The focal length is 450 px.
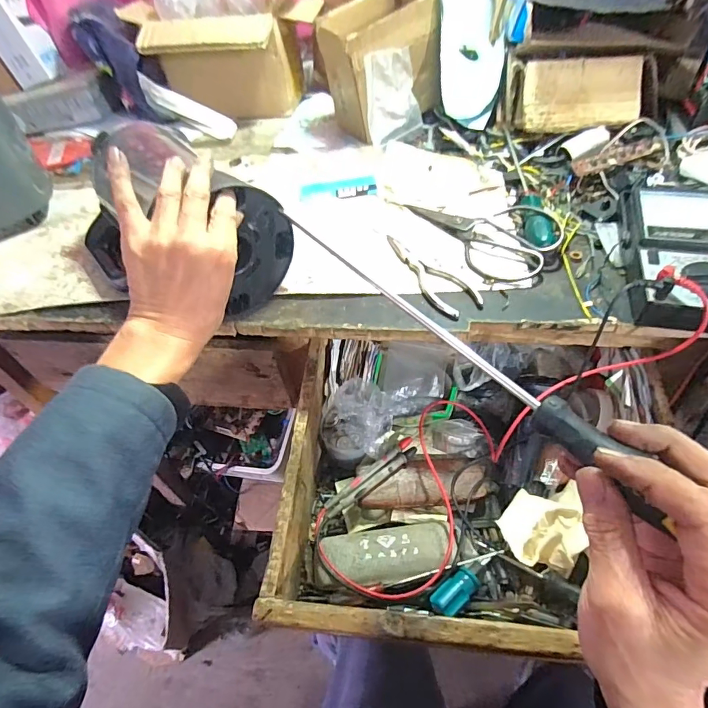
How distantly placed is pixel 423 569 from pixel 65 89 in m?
0.961

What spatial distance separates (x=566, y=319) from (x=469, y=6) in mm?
637

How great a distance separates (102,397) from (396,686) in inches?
18.02

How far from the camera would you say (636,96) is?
1.832 ft

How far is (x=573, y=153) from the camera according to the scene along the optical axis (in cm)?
57.4

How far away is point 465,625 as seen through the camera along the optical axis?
14.39 inches

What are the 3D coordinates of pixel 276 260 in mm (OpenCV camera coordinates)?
(-82, -98, 474)

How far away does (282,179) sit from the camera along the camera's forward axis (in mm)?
669

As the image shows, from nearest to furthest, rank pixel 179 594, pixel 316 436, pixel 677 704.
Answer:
pixel 677 704 → pixel 316 436 → pixel 179 594

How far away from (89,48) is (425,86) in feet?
1.756

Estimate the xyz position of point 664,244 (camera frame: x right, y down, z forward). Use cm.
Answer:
(29.1, -10.2, 42.3)

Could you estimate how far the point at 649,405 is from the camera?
1.524 ft

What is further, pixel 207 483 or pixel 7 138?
pixel 207 483

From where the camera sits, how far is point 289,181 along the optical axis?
0.662 m

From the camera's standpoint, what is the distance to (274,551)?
42.7 centimetres

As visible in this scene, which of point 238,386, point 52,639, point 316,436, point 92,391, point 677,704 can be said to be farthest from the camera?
point 238,386

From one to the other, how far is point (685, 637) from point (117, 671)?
1.143 m

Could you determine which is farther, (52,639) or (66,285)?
(66,285)

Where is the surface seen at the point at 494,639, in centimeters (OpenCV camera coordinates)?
(11.5, 23.5, 35.9)

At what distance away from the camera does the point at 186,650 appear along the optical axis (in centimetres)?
94.6

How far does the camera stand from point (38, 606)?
25.7 centimetres

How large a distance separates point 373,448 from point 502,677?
69.7 cm
